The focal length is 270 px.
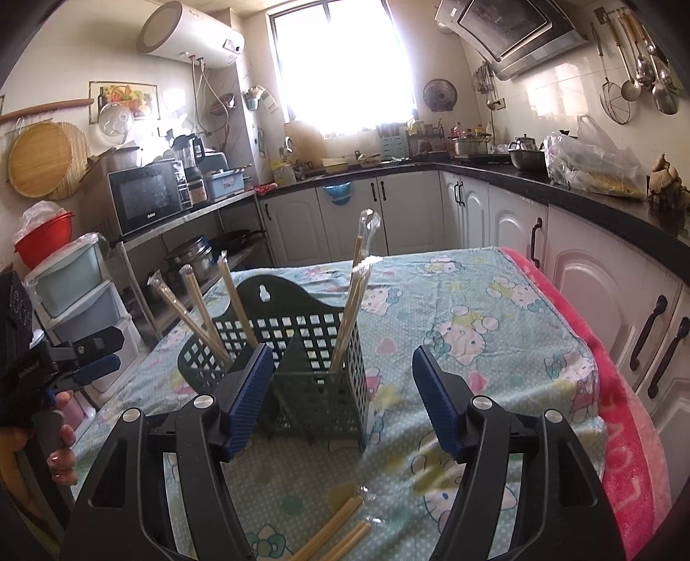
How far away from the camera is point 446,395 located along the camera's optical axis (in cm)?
7.9

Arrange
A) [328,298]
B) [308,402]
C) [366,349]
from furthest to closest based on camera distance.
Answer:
[328,298] → [366,349] → [308,402]

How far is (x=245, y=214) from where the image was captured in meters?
1.815

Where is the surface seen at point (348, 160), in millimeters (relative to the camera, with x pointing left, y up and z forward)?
(-47, 1007, 2005)

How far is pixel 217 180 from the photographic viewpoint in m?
1.393

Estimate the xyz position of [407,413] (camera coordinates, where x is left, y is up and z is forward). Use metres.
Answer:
(-0.068, -0.136, 0.250)

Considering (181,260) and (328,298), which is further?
(181,260)

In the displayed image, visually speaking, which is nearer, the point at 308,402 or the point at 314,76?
the point at 308,402

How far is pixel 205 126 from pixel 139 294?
5.131 ft

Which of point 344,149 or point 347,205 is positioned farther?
point 344,149

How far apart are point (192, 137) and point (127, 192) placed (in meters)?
0.578

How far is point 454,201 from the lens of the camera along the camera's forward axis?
1321 mm

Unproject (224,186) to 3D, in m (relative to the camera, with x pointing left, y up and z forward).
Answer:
(0.741, 0.614, 1.468)

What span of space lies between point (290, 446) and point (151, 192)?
1136 millimetres

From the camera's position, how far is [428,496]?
0.162 meters

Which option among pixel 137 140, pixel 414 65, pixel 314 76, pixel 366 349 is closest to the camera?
pixel 366 349

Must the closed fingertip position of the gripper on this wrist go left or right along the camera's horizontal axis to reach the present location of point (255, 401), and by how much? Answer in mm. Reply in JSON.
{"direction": "left", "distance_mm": 34}

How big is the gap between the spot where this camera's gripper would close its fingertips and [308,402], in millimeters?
110

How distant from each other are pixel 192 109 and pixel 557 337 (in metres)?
2.321

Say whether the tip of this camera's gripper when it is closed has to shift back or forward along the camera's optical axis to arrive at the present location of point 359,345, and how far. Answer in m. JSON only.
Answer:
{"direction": "forward", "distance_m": 0.116}

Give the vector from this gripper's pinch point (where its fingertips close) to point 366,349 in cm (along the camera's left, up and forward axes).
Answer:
(-3.2, -5.5, 23.3)

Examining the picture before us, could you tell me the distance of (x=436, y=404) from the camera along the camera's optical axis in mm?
82

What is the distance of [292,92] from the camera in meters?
1.939

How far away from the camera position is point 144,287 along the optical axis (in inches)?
41.82

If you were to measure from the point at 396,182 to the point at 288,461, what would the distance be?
5.430ft

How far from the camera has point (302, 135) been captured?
2.028 m

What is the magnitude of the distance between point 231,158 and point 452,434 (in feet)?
7.478
